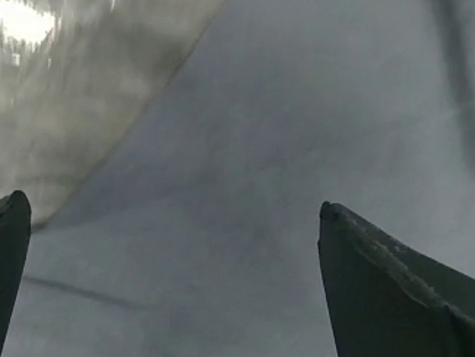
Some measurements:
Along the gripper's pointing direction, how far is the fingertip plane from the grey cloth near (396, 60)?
8.9cm

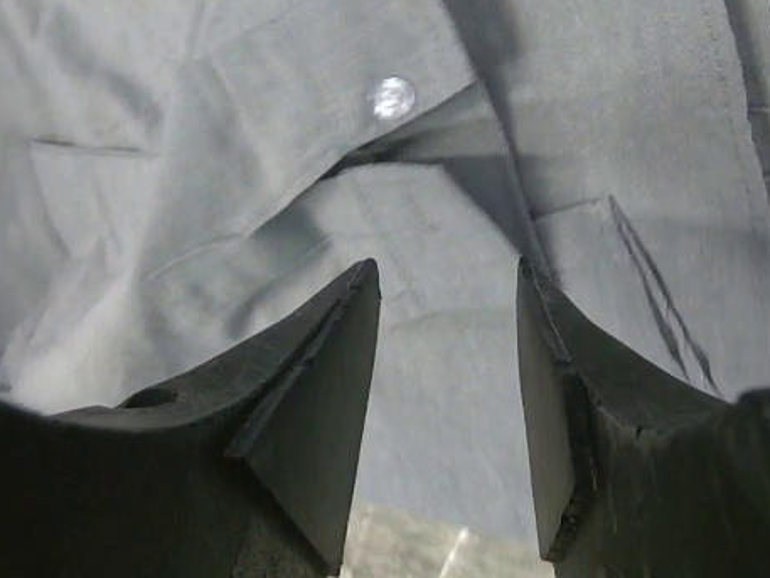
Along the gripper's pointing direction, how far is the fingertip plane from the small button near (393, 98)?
7.1cm

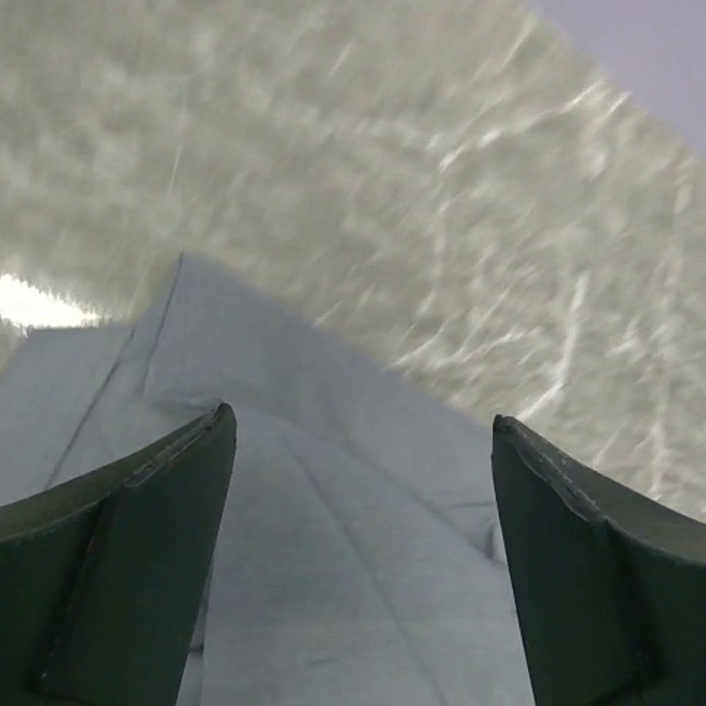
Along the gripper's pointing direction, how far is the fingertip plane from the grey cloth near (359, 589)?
2.7cm

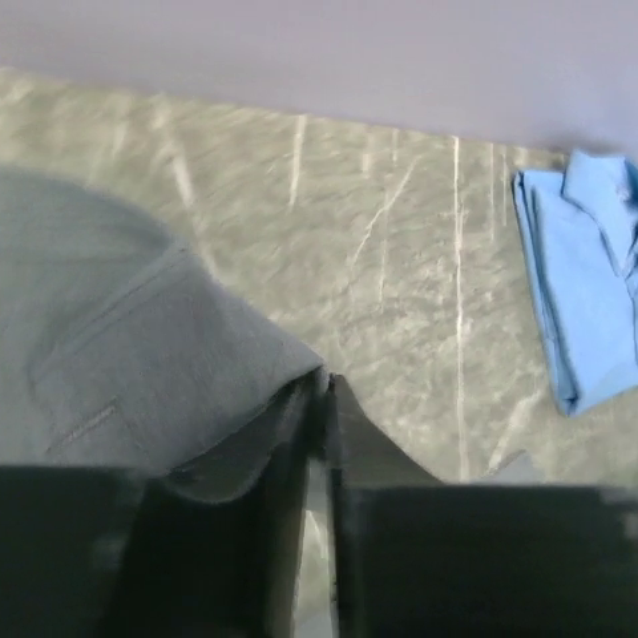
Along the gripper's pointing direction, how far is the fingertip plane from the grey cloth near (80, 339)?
5.5cm

